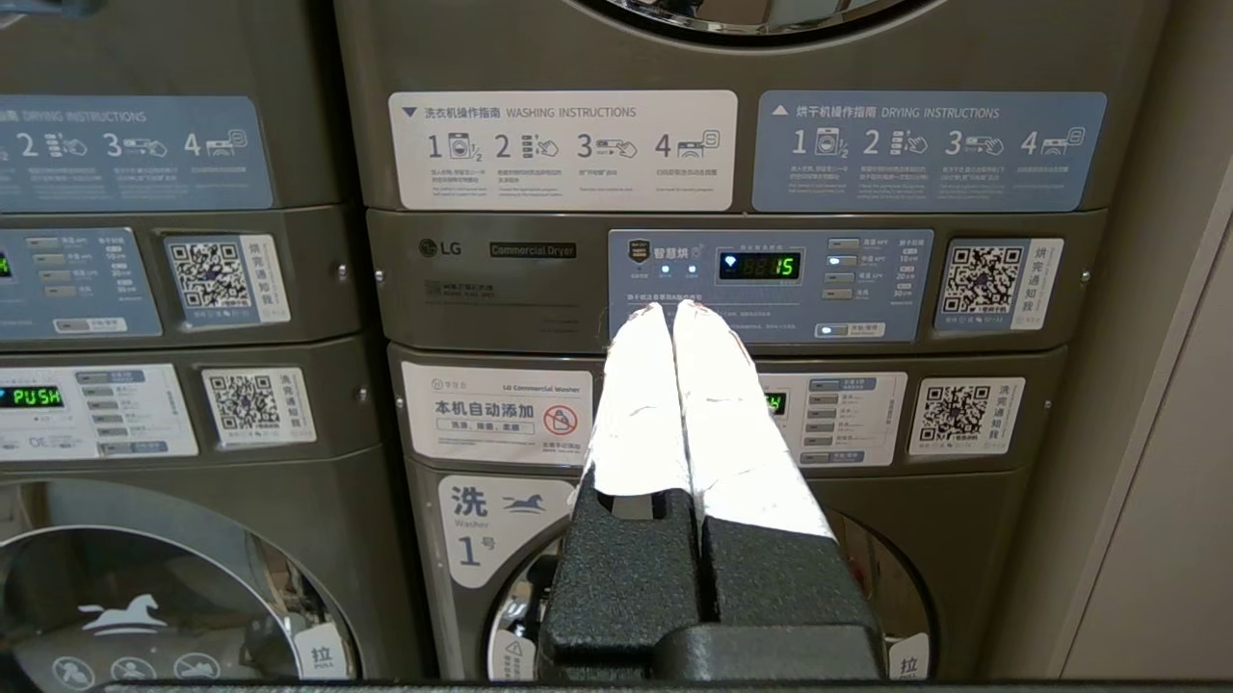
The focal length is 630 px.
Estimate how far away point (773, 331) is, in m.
0.569
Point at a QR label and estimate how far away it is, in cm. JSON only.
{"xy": [965, 405], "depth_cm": 61.1}
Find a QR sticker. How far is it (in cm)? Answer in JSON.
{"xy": [983, 268], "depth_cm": 55.5}
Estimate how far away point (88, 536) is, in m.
0.698
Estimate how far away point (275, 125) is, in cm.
54.3
